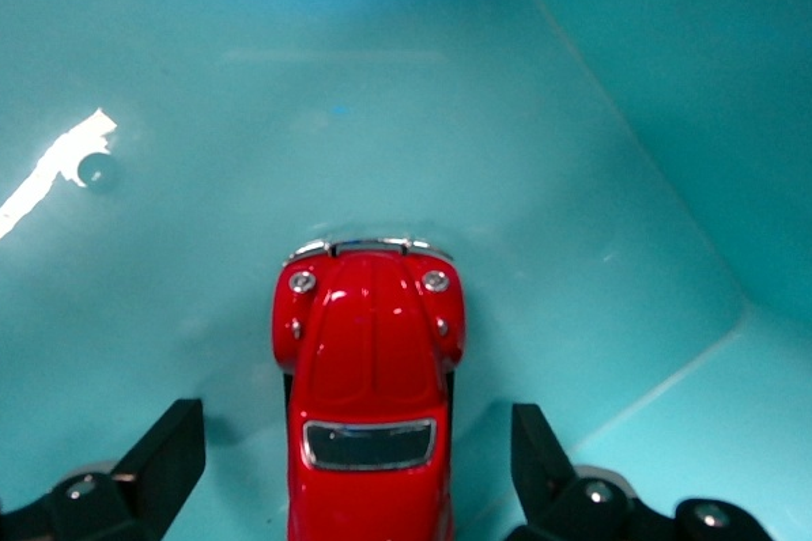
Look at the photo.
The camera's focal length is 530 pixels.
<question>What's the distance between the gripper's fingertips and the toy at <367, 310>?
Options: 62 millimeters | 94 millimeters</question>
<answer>62 millimeters</answer>
